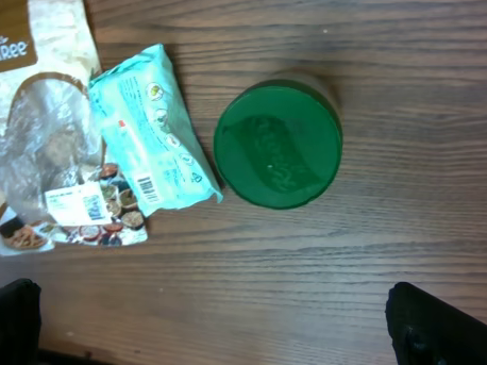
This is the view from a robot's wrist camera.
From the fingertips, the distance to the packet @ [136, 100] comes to 18.1cm.
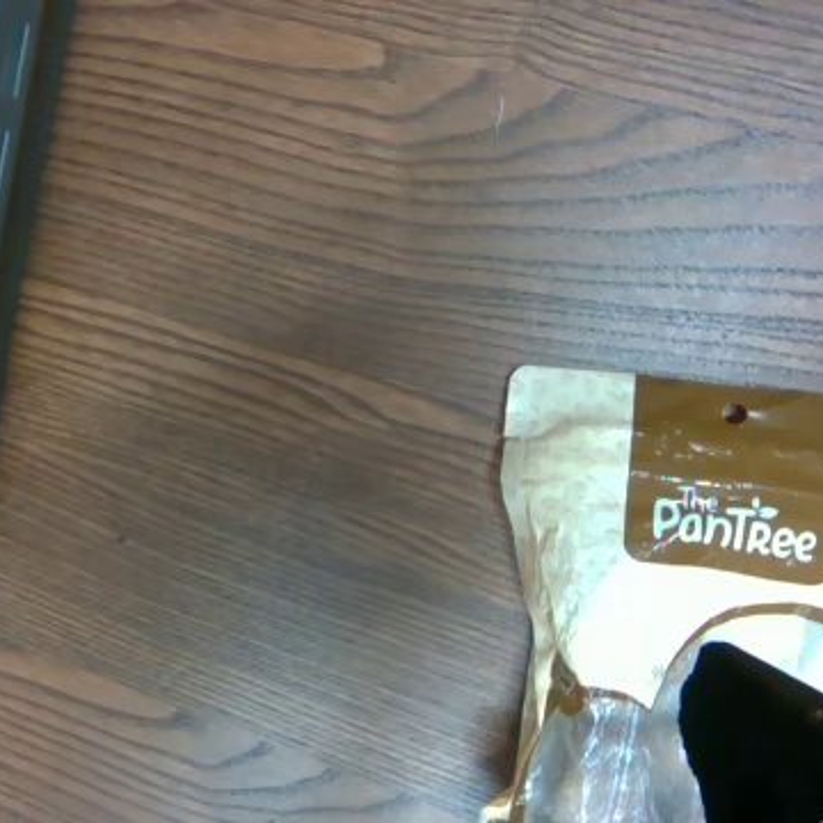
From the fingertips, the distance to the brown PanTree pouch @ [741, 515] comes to 20.5cm.
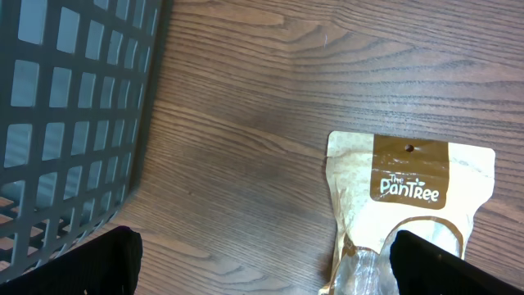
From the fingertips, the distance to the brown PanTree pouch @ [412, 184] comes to 20.5cm.
